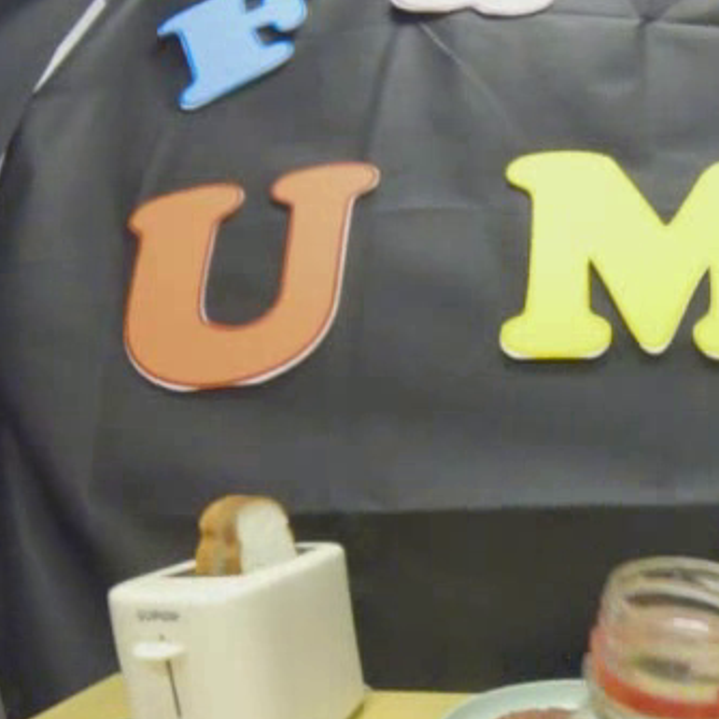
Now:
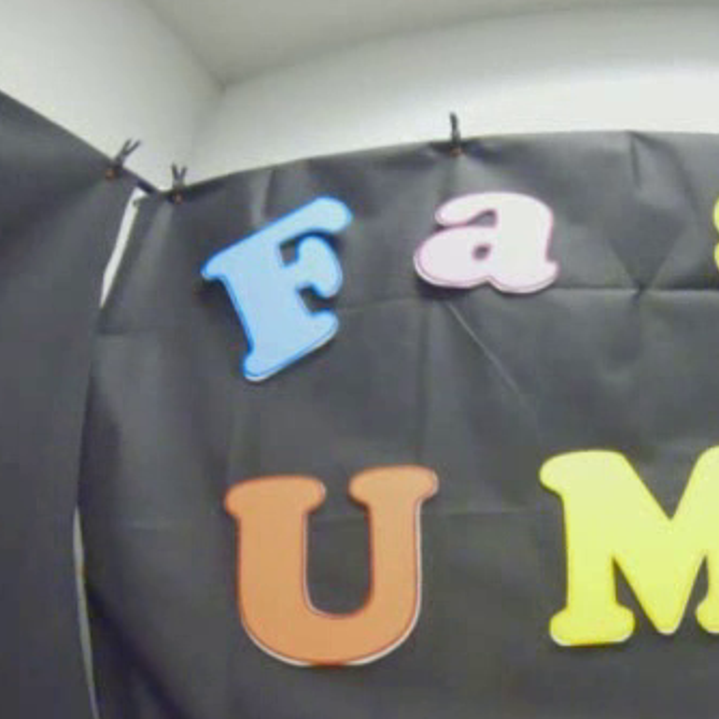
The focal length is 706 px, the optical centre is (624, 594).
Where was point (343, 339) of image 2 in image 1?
[296, 63]
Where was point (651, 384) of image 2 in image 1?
[652, 99]
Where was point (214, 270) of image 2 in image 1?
[171, 26]
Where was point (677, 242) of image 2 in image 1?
out of view
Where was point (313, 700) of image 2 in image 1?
[194, 434]
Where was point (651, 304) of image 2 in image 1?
[658, 33]
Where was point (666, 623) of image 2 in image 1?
[653, 340]
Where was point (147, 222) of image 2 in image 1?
[113, 9]
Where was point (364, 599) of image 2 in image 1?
[270, 305]
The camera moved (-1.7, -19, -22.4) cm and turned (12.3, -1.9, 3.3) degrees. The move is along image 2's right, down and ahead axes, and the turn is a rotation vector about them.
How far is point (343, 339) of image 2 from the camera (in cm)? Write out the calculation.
In image 1: (296, 63)
Lens distortion: too large to triangulate
Depth by eye ≈ 99.3 cm
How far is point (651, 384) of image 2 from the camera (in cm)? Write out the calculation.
In image 1: (652, 99)
Lens distortion: too large to triangulate
Depth by eye ≈ 102.7 cm
